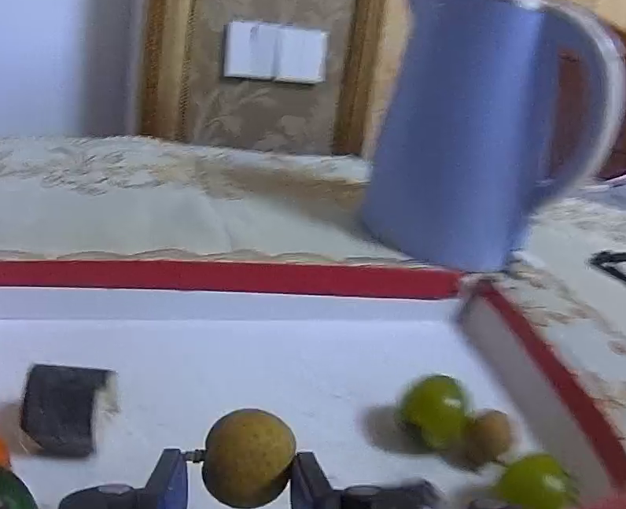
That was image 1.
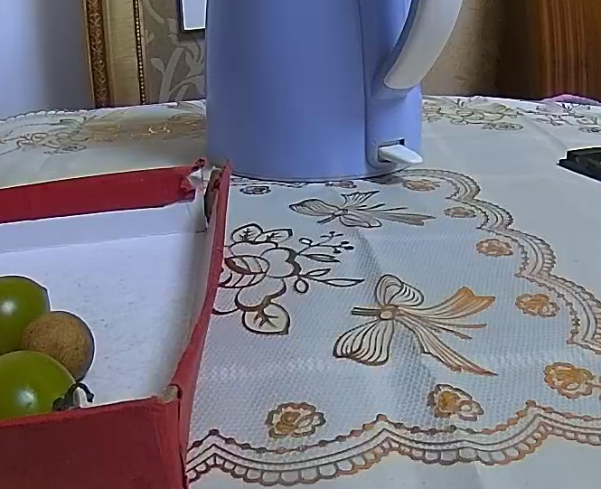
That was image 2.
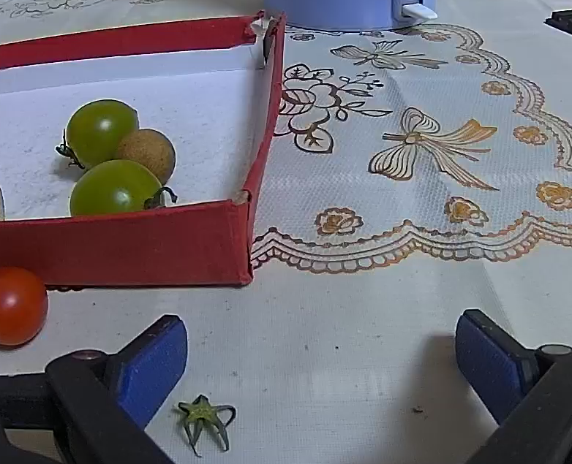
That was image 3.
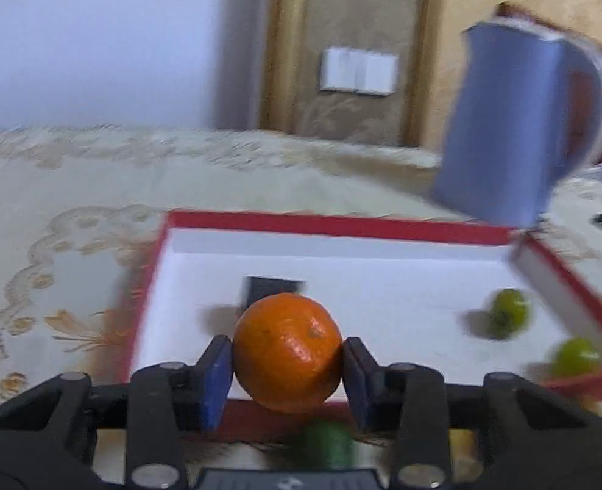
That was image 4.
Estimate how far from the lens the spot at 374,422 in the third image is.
5.5 in
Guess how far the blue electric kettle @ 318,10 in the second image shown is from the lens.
15.2 in
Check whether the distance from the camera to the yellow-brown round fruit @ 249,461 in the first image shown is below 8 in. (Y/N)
Y
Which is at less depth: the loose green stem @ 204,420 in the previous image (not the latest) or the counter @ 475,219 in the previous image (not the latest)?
the loose green stem
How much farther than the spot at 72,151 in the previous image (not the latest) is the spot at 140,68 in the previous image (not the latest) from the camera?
3.5 in
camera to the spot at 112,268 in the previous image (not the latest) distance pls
7.0 in
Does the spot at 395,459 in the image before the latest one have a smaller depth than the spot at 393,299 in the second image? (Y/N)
Y
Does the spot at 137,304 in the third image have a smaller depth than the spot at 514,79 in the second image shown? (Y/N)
Y
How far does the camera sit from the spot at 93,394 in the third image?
3.1 in
